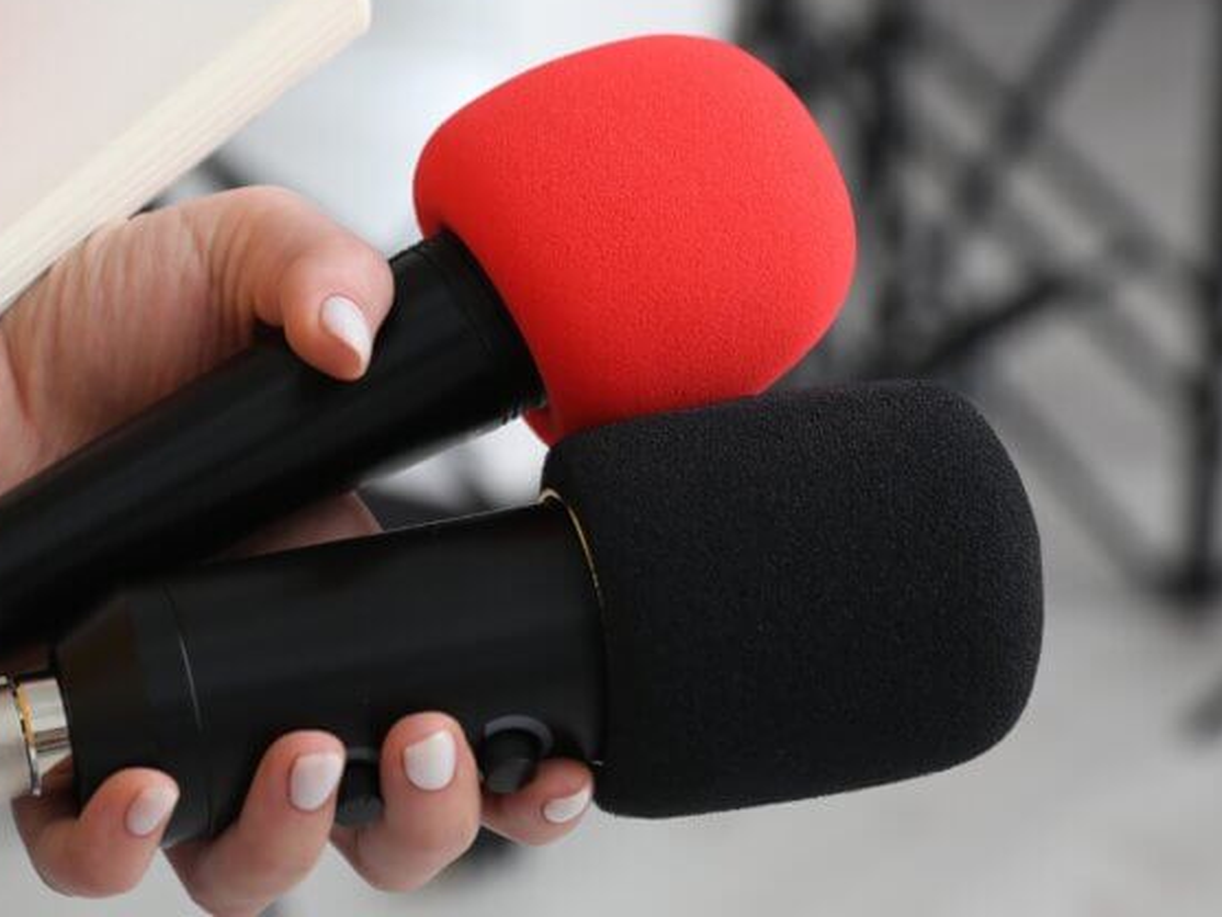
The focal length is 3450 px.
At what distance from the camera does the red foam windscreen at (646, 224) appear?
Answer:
around 60.0 cm
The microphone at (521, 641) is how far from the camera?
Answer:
around 55.1 cm
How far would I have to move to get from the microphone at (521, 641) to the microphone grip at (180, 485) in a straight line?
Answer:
around 6.6 cm
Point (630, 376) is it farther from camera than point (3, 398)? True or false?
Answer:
false
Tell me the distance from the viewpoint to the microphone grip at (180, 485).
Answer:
around 58.1 cm
